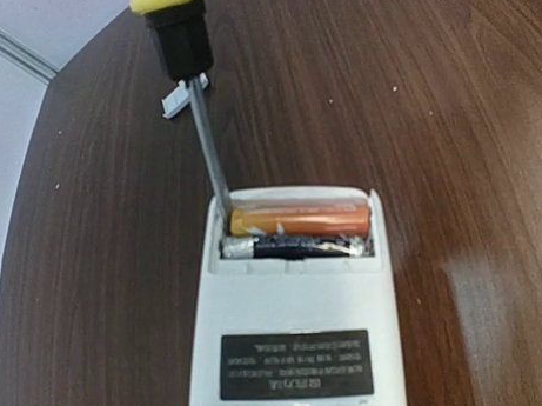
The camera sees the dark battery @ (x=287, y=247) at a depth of 113 millimeters.
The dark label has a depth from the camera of 91 millimeters.
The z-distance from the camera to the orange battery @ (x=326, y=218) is 119 millimeters.
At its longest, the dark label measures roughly 36 millimeters.
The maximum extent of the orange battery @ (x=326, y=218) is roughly 42 millimeters.
